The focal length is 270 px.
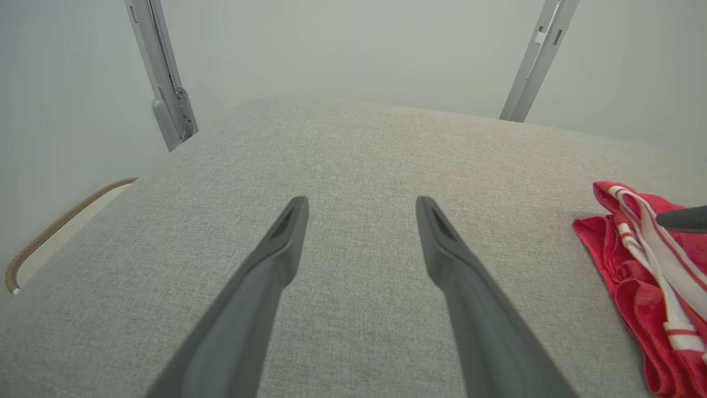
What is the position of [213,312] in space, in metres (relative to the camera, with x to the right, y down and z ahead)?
(-0.032, 0.028, 0.061)

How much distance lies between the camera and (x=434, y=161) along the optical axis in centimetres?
31.9

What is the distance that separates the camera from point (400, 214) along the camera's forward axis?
0.815 ft

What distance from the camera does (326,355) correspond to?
16.5cm

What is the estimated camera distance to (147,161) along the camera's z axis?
691 millimetres

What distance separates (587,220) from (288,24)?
74.0 centimetres

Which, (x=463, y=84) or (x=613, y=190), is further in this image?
(x=463, y=84)

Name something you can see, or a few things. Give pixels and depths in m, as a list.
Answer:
- garment (635, 265): 0.193 m

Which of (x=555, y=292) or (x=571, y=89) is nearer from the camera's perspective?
(x=555, y=292)

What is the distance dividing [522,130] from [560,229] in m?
0.234

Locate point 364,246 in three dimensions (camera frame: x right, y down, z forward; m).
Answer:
(0.009, 0.046, 0.221)

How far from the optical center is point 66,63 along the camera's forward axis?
454 millimetres

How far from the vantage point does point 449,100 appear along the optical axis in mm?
755

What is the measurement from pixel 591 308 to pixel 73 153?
780 mm

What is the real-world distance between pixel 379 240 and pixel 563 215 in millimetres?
187

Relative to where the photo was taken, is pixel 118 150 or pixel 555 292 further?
pixel 118 150

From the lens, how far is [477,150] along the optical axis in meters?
0.346

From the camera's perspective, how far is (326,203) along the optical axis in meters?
0.255
